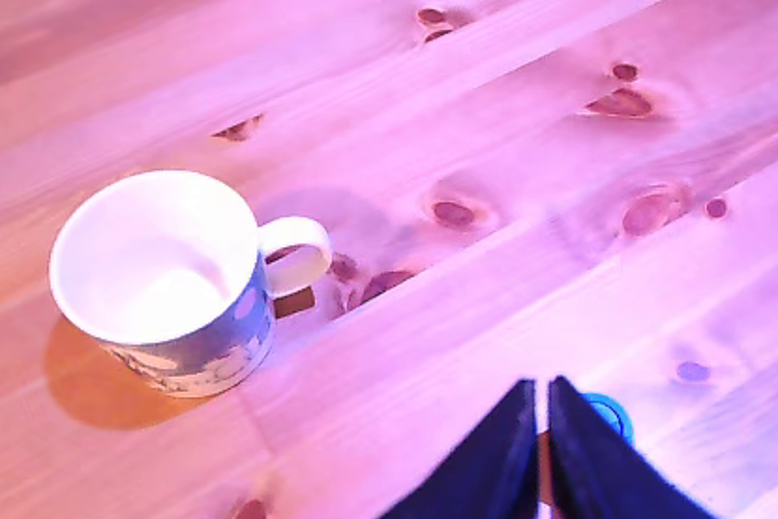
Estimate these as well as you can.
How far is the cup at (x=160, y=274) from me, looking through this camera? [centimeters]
42.2 centimeters.
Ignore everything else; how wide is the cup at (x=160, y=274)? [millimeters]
99 millimeters.
